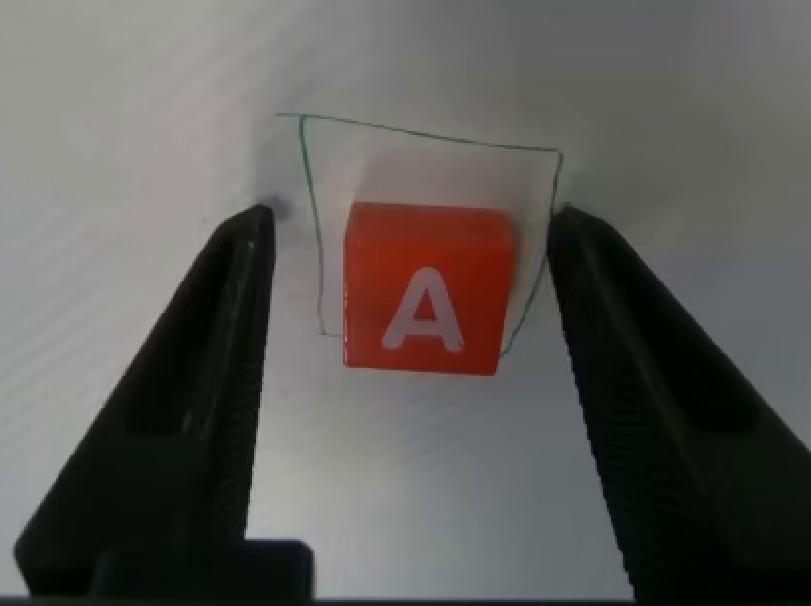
(1) need width of the block located at (431, 254)
Solution: around 0.028 meters
(2) Along the viewing direction, how far away is the block located at (431, 254)?
Solution: around 0.109 meters
